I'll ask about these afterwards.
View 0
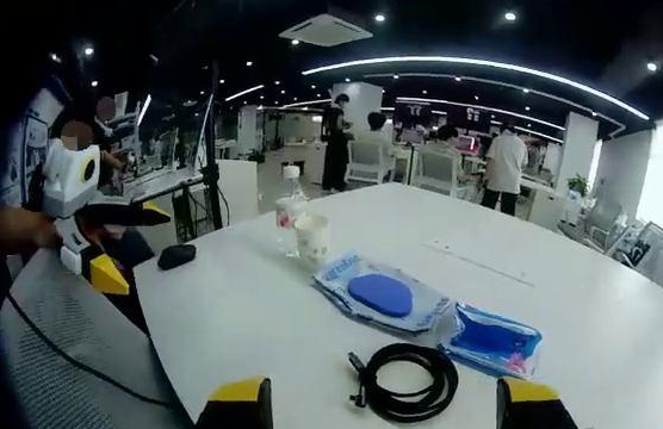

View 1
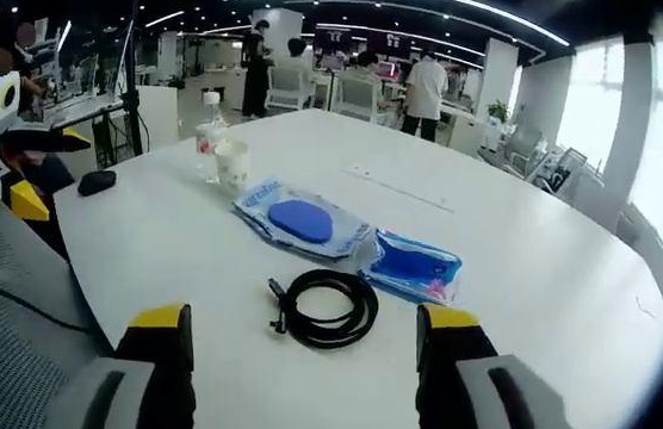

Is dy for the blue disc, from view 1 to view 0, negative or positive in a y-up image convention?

negative

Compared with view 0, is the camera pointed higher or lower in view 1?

lower

